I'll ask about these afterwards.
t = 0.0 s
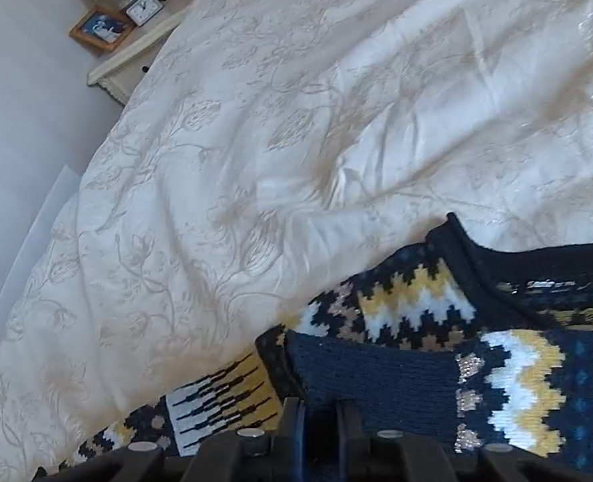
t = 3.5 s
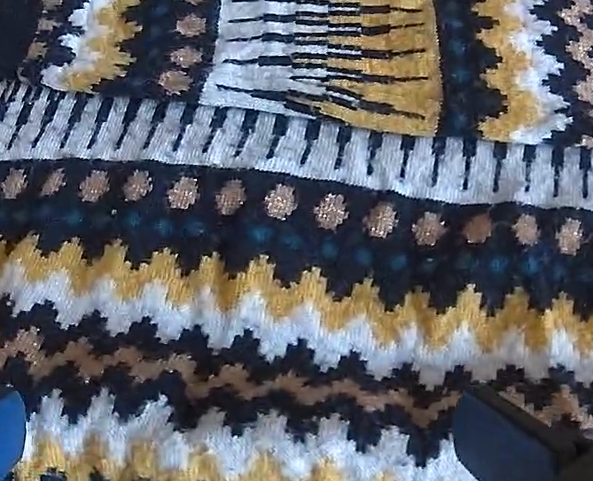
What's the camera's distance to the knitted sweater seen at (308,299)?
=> 0.21 meters
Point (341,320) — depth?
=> 0.21 meters
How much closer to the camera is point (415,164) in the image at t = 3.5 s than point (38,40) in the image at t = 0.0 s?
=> 1.20 meters
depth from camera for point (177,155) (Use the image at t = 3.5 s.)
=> 0.23 meters
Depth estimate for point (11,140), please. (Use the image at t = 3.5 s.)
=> 0.24 meters
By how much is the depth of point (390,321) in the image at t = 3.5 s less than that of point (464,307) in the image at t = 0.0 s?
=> 0.07 meters
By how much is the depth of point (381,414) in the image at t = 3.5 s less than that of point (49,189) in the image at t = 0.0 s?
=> 1.22 meters
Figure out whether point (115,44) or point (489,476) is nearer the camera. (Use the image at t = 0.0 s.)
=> Point (489,476)
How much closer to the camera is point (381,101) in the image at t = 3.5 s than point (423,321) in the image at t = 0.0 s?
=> 0.05 meters
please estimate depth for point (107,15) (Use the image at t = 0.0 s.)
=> 1.57 meters
